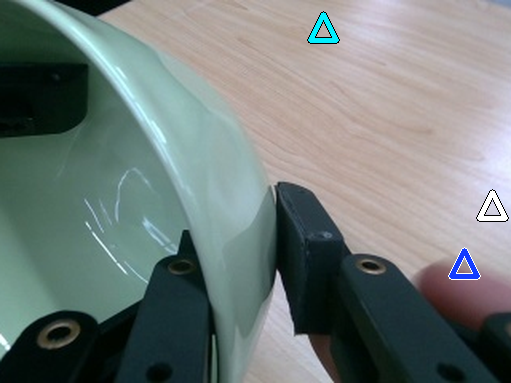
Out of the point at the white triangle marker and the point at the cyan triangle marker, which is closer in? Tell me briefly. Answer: It looks like the point at the white triangle marker is nearer.
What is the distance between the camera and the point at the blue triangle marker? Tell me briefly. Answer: Its depth is about 22.7cm.
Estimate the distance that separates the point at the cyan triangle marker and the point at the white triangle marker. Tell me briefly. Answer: Best guess: 24.8cm.
